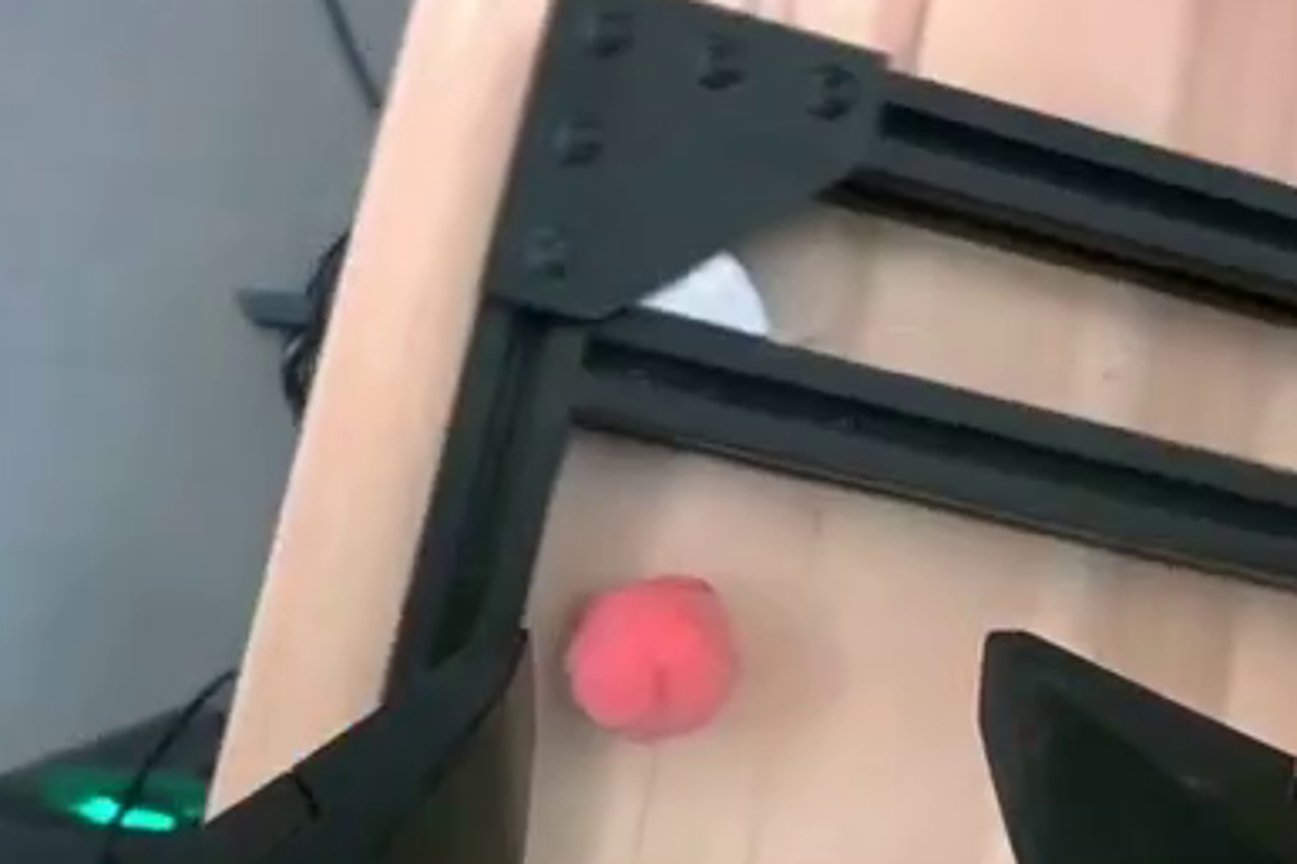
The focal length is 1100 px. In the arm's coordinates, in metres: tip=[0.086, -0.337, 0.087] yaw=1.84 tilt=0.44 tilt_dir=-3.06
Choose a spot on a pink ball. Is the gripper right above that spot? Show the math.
Pink ball: pixel (646, 643)
Spot straight below the gripper: (701, 639)
Gap right in the picture ≈ -0.009 m
Gap up in the picture ≈ 0.000 m
Picture right, in the arm's axes = (cos(yaw), sin(yaw)) = (cos(1.84), sin(1.84)) = (-0.266, 0.964)
Picture up, in the arm's axes = (-sin(yaw), cos(yaw)) = (-0.964, -0.266)
Move = gap right × picture right + gap up × picture up = -0.009 × (-0.266, 0.964) + 0.000 × (-0.964, -0.266) = (0.002, -0.009) m
Goal = tip + move = (0.086, -0.337) + (0.002, -0.009) = (0.088, -0.346) m
Length of the move = √(0.002² + (-0.009)²) = 0.009 m
Lined up (within 0.02 m)? 0.009 < 0.02, so yes
